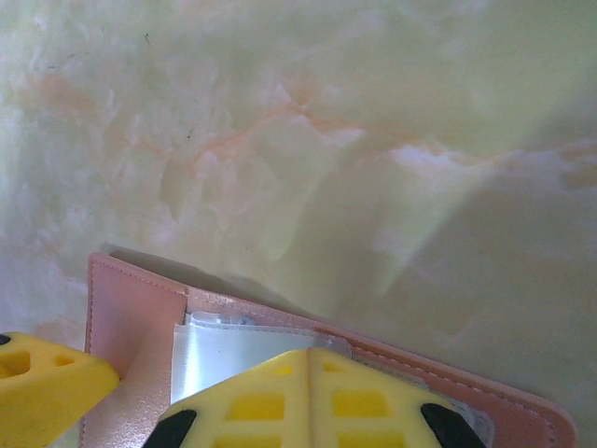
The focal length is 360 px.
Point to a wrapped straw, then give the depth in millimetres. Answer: I can't see the wrapped straw here.
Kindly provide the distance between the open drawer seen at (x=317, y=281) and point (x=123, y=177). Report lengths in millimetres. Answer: The camera can't see the open drawer from here.
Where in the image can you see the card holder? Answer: (x=131, y=309)
